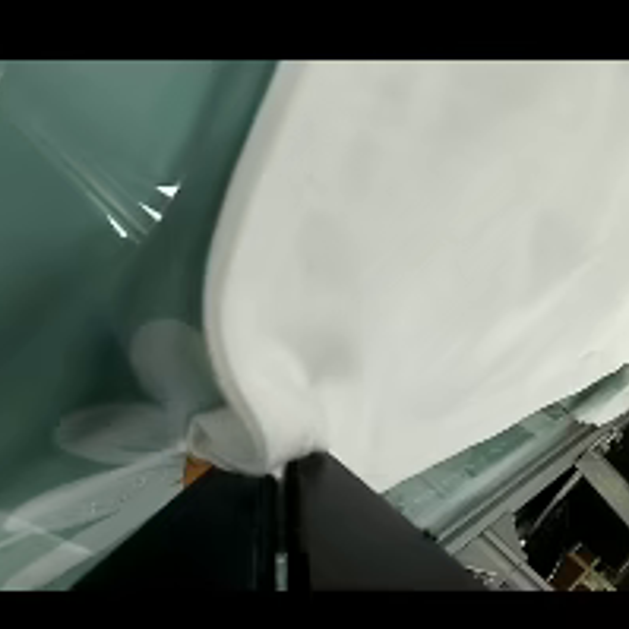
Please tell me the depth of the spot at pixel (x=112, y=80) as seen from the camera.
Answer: Close to 3.5 inches.
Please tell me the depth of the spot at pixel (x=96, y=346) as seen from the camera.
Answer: Close to 4.5 inches.
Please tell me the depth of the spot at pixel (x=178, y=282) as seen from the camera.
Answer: Close to 4.7 inches.
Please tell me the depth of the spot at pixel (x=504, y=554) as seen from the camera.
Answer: Close to 19.9 inches.
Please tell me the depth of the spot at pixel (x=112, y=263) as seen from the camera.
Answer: Close to 4.2 inches.
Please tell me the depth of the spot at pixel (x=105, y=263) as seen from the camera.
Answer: Close to 4.2 inches.
